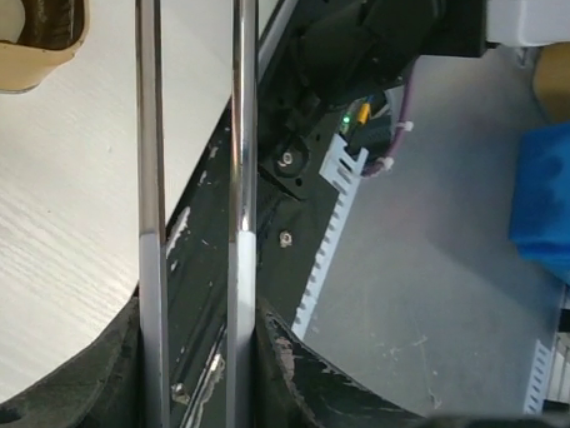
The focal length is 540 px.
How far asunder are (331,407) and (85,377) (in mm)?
41

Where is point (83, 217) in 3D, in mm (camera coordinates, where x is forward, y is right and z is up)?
(279, -109, -2)

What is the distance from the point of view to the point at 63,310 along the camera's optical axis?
0.27 metres

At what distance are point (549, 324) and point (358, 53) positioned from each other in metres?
0.47

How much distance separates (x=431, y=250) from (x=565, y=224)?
0.15m

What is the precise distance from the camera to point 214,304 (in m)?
0.33

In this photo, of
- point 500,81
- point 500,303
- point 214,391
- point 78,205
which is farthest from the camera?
point 500,81

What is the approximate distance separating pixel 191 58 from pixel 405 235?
0.24 m

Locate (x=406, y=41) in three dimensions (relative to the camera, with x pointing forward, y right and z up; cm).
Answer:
(31.6, 6.5, 9.5)

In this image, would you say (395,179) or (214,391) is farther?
(395,179)

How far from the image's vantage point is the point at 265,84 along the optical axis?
37.4 centimetres

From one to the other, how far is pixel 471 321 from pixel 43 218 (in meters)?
0.42

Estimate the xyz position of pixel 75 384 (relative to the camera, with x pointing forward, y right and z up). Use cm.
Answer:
(8.2, -3.4, -2.8)

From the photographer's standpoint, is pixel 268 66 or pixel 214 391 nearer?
pixel 214 391

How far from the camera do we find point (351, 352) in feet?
1.38

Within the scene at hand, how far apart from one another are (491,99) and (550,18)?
338mm

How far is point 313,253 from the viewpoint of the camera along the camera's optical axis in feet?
1.30

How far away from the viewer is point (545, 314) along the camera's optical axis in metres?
0.66

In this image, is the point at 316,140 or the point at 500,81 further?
the point at 500,81

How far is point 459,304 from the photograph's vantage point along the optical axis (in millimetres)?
532

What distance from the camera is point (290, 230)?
1.252ft

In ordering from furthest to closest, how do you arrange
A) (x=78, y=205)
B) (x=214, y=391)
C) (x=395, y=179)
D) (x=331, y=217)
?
(x=395, y=179), (x=331, y=217), (x=214, y=391), (x=78, y=205)

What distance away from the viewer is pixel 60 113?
27.6cm
